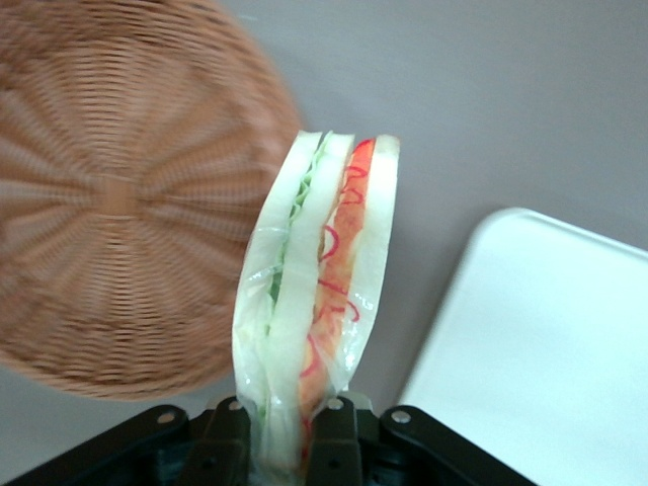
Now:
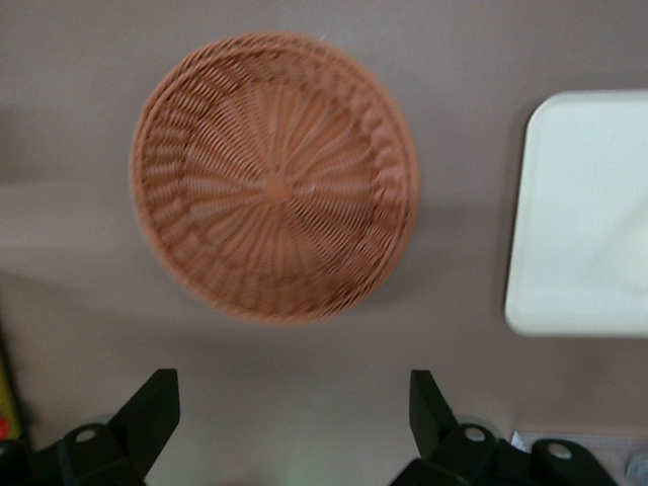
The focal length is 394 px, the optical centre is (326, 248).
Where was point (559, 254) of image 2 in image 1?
[465, 402]
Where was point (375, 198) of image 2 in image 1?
hidden
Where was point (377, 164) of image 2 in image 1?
hidden
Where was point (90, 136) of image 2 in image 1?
out of view
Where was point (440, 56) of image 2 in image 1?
[394, 102]
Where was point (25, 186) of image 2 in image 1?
out of view
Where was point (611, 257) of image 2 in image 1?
[523, 425]
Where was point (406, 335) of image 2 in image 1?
hidden
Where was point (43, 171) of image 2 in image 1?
out of view
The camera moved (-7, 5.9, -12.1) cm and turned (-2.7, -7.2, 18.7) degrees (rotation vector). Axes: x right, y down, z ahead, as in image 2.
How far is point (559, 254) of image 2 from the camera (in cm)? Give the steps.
Same point in image 1: (465, 402)
Lens distortion: small
With the camera's turn undone = (465, 402) rotated by (2.7, 7.2, -18.7) degrees = (562, 327)
Shift in y = 327 - 254 = 73 px
Pixels from centre = 327 - 248 = 79 px
Depth = (focal length * move down - pixels from centre * move ahead) / shift = (394 * 5.9 - 79 * (-12.1)) / 73 = (2324.6 - (-955.9)) / 73 = 3280.5 / 73 = 44.9 cm
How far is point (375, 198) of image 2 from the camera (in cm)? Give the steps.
Same point in image 1: hidden, so can't triangulate
Depth: about 42.6 cm
